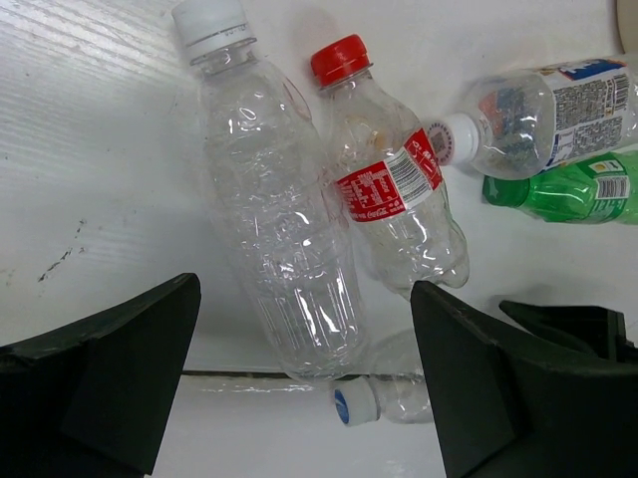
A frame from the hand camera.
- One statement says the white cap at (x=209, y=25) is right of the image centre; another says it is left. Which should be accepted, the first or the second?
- The second
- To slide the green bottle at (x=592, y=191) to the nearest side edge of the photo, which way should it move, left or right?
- Right
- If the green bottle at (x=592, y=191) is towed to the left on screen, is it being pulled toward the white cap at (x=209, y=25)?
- Yes
